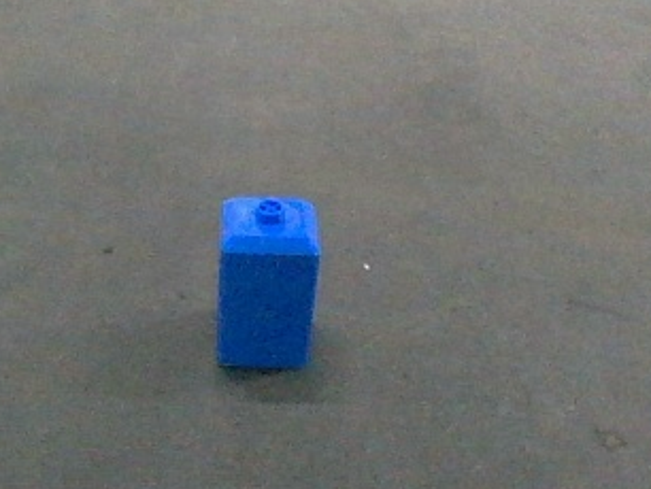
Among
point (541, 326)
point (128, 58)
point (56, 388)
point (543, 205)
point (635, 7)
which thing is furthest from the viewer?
point (635, 7)

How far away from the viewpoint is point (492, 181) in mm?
612

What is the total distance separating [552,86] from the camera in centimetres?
78.6

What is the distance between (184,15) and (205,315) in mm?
513

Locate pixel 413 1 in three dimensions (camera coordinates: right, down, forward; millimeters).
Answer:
(99, -279, 979)

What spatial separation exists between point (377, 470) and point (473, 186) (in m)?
0.28

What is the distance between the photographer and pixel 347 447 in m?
0.38

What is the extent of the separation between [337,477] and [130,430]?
9.4 cm

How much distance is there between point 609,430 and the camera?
16.18 inches

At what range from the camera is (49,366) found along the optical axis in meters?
0.41

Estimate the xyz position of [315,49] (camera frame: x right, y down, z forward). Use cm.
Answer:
(-1.0, -18.7, 81.5)

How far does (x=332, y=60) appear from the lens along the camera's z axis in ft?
2.61

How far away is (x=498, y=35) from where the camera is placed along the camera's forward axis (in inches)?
35.25

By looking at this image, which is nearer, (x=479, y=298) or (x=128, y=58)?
(x=479, y=298)

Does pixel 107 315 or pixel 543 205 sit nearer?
pixel 107 315

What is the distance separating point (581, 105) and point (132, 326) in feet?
1.56

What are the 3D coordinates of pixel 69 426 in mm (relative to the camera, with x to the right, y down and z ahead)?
(-116, 82, 379)

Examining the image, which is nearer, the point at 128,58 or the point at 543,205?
the point at 543,205

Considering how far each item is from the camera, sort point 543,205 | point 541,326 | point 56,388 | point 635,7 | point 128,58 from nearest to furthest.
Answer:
point 56,388 < point 541,326 < point 543,205 < point 128,58 < point 635,7

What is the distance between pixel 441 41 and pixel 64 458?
62.2cm

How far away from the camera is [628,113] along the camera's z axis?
29.35 inches

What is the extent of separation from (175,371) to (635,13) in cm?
79.8

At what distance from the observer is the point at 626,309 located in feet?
1.62
